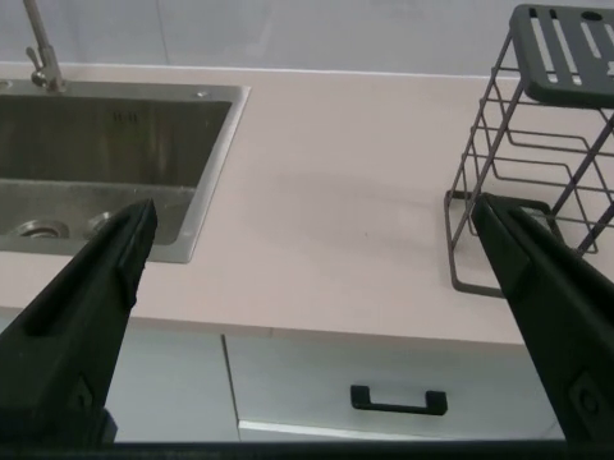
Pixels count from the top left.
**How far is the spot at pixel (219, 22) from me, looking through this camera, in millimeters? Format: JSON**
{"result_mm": 730}

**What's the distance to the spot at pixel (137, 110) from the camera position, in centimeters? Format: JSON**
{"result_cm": 67.8}

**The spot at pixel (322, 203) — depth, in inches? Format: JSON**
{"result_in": 18.8}

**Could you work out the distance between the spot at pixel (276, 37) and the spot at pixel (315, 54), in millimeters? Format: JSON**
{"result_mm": 75}

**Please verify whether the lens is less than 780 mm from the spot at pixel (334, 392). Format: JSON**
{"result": true}

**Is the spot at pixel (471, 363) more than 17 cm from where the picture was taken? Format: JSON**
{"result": true}

